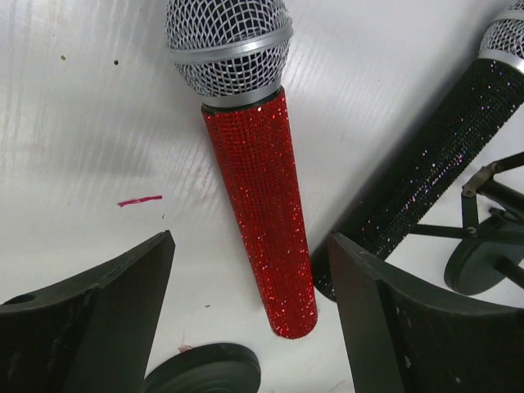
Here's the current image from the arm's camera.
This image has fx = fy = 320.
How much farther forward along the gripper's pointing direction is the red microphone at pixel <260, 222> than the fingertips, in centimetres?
2.1

